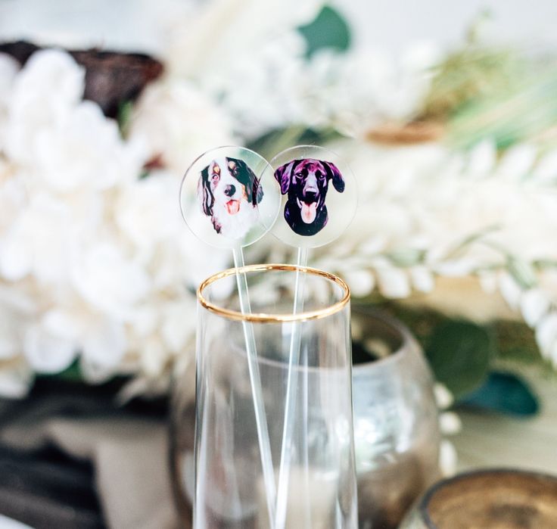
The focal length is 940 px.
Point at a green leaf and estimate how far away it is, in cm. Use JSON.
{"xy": [460, 356], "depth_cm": 52.9}
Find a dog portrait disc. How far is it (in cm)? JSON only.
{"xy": [229, 197], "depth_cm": 33.9}
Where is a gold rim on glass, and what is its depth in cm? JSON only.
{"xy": [266, 315], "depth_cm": 32.4}
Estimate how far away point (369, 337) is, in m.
0.458
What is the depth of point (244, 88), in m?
0.661
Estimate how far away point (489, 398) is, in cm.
56.4
